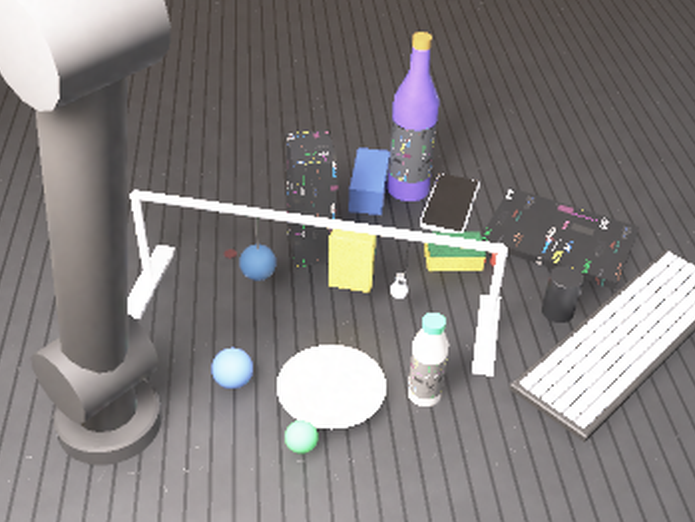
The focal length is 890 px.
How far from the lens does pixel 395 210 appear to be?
1.569m

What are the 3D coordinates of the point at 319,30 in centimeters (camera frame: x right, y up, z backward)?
(-6.4, 52.9, -205.7)

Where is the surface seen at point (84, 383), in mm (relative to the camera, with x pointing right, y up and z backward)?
(-310, -145, -1059)

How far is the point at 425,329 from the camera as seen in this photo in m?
1.159

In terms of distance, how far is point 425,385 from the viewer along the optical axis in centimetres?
121.2

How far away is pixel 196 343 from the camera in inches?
51.89

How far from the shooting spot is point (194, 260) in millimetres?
1456

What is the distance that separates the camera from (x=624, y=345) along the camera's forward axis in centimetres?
131.5

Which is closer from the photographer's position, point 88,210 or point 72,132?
point 72,132

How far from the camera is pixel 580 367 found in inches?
50.39

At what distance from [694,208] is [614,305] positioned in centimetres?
34.9

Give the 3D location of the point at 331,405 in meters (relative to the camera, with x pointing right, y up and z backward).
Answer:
(-0.022, -0.200, -1.233)

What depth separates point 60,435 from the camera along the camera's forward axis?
114.8 centimetres

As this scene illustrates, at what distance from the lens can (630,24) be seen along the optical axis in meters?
2.136

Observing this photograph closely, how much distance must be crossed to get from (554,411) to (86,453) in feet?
2.046

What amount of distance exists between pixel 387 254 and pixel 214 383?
383 mm

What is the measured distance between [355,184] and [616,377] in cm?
55.1

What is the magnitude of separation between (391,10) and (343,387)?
1187 millimetres

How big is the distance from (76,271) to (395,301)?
590mm
